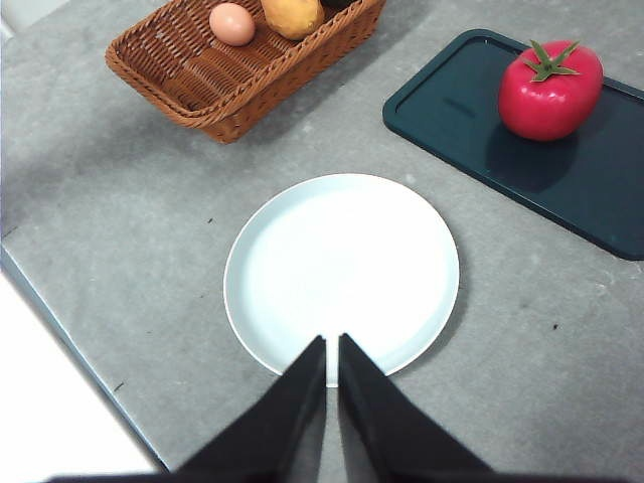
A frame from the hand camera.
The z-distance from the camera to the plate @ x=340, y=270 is 14.6 in.
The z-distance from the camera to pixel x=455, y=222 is 15.0 in.
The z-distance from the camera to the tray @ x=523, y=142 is 16.0 in.
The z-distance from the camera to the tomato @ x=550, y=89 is 13.9 in.
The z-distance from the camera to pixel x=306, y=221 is 15.7 in.
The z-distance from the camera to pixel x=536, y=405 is 11.9 in.
